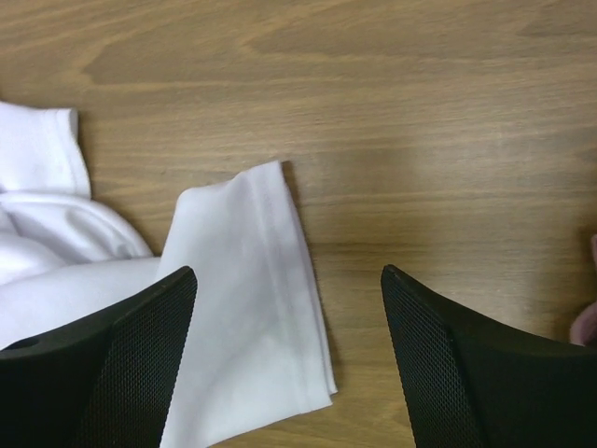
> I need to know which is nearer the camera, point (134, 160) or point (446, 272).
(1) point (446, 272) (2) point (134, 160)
1
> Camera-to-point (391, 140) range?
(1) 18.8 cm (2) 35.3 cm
1
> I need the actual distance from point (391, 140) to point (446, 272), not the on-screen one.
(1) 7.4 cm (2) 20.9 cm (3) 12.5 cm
1
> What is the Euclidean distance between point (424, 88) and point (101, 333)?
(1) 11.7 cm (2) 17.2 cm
2
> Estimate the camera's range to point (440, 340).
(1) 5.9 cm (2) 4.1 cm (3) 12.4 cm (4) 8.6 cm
4
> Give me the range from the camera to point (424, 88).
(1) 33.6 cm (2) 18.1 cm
2
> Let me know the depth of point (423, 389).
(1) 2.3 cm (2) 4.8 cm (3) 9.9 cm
3
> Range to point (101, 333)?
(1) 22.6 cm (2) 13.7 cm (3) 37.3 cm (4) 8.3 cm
4
